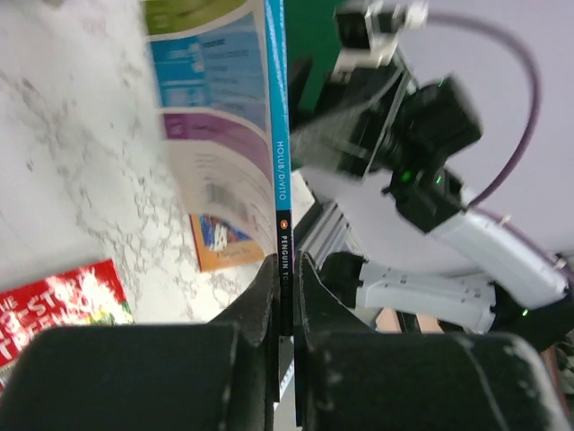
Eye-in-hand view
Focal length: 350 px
Range to the spot at pixel [51, 81]? Reply in plain English.
42.3 cm from the camera.

Tell me which of the spot at pixel [308, 268] and the spot at pixel [101, 414] sits nearer to the lens. Reply in plain English.
The spot at pixel [101, 414] is closer.

Camera-to-spot at pixel [397, 200] range? Reply in plain English.
The camera is 40.3 cm from the spot at pixel [397, 200].

How far off is the spot at pixel [99, 242] from whoever took this picture? Reply in plain English.
Maybe 41.4 cm.

